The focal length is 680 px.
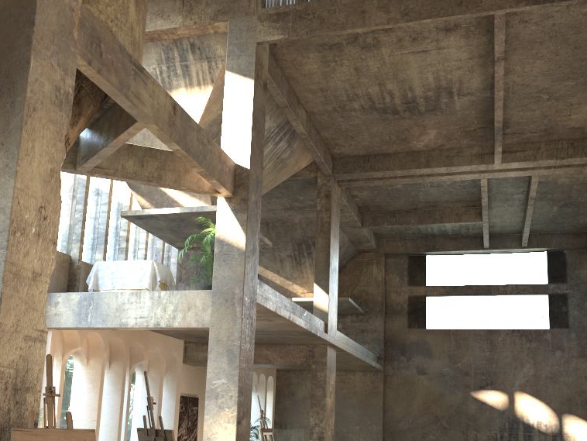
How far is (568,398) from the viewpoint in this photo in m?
25.3

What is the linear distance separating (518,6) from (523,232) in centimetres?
1496

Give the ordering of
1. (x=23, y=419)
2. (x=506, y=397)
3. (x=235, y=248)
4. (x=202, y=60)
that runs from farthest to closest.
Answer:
(x=506, y=397)
(x=202, y=60)
(x=235, y=248)
(x=23, y=419)

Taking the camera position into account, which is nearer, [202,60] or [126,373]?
[202,60]

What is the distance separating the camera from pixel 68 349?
14.4 metres

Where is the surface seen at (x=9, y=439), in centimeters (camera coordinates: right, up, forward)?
(-222, -170, 514)

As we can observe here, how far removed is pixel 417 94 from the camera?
54.0ft

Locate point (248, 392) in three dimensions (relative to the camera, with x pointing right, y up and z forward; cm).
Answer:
(-82, -309, 1200)

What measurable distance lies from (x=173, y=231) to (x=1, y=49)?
36.2 feet

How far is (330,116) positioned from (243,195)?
19.4 ft

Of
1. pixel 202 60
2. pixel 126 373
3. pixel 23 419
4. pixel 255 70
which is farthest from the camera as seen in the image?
pixel 126 373

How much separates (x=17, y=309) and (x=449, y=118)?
1410 centimetres

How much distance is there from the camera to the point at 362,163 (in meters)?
20.1

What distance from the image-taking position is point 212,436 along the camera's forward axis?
11.4m

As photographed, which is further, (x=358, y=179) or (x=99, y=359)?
(x=358, y=179)

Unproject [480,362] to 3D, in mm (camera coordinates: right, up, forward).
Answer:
(7361, -5576, 26516)

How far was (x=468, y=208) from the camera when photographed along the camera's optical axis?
79.7 feet

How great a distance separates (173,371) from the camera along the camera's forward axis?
1883 centimetres

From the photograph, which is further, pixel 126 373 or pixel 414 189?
pixel 414 189

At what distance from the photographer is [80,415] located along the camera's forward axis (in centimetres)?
1492

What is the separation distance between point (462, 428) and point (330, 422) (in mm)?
9465

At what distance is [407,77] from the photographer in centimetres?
1575

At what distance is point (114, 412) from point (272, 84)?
8.42 m
